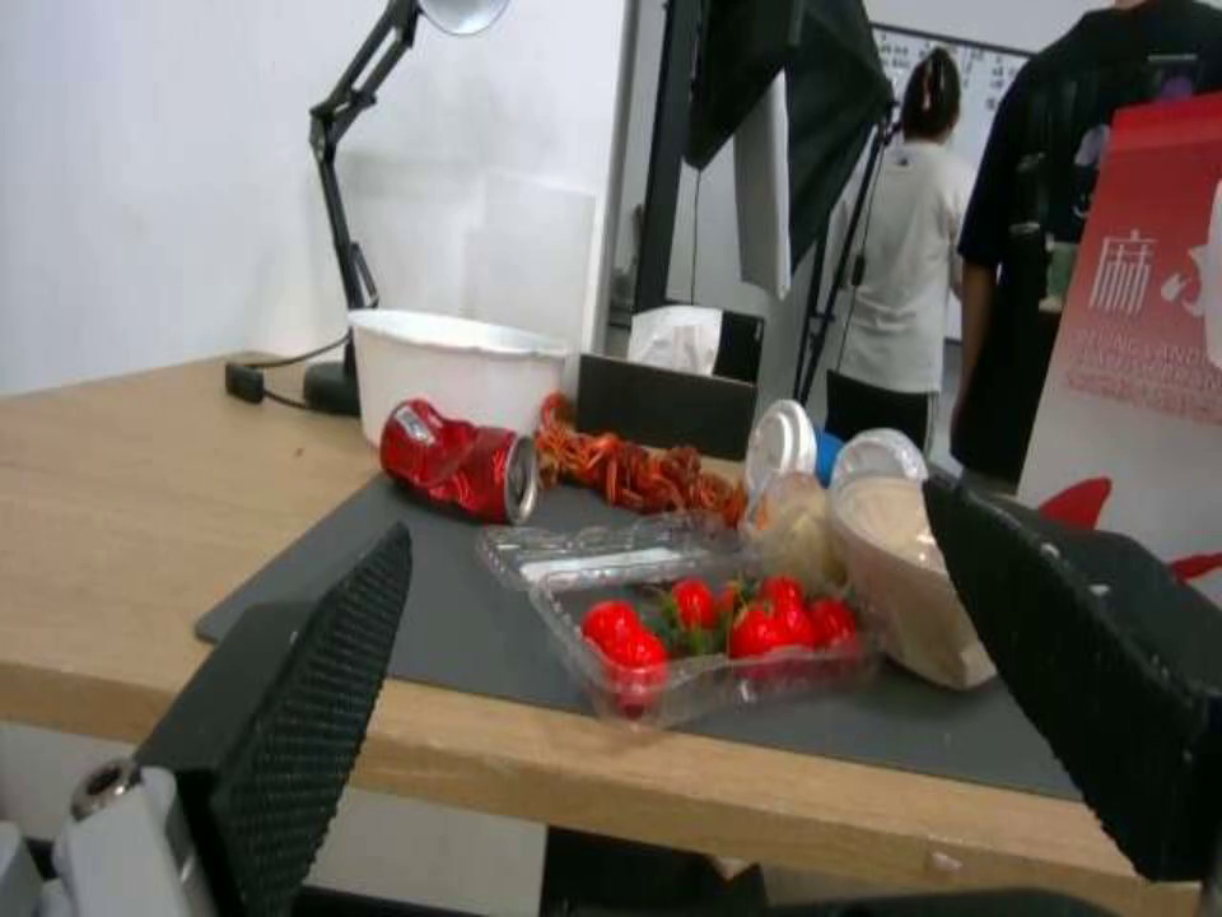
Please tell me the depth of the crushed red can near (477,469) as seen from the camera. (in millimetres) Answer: Approximately 454 millimetres.
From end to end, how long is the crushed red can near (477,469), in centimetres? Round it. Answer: I'd say 13 centimetres.
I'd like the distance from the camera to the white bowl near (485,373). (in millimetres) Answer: I'd estimate 536 millimetres.
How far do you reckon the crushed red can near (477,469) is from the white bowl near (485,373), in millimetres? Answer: It's about 104 millimetres.
